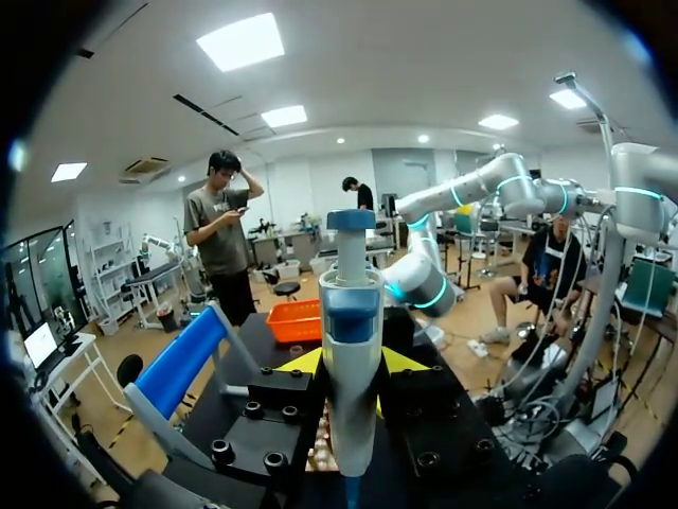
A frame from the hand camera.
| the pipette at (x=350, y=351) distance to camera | 8.4 centimeters. |
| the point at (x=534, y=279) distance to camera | 135.1 centimeters. |
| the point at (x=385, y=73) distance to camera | 178.0 centimeters. |
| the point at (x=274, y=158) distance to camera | 466.2 centimeters. |
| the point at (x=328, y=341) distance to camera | 8.6 centimeters. |
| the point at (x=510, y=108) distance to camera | 220.8 centimeters. |
